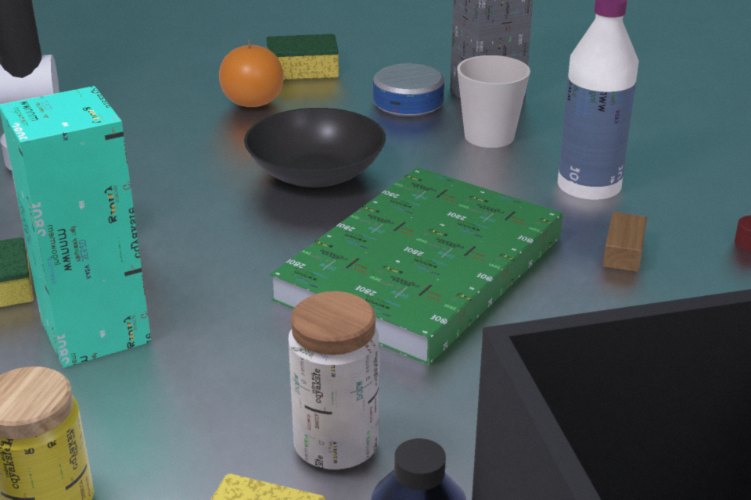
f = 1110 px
From the camera's viewpoint, the closer of the spot at (195, 167) and the block at (625, 241) is the block at (625, 241).
Ranking the box at (78, 222) and the book at (424, 258) by depth, the farther comes out as the book.
Along the camera's viewing axis, the jar at (334, 380) is 759 millimetres out.
